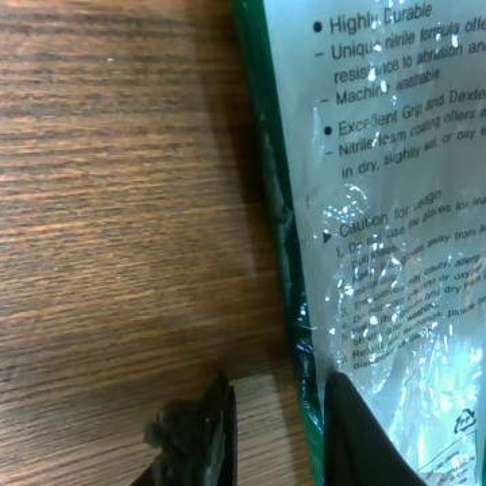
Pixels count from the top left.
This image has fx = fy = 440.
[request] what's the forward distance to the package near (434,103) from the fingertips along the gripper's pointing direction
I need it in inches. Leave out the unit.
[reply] 0.4
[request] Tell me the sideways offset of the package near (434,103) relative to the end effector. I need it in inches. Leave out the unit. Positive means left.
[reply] -1.1
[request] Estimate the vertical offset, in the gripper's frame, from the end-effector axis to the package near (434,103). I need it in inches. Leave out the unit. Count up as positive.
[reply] 2.4
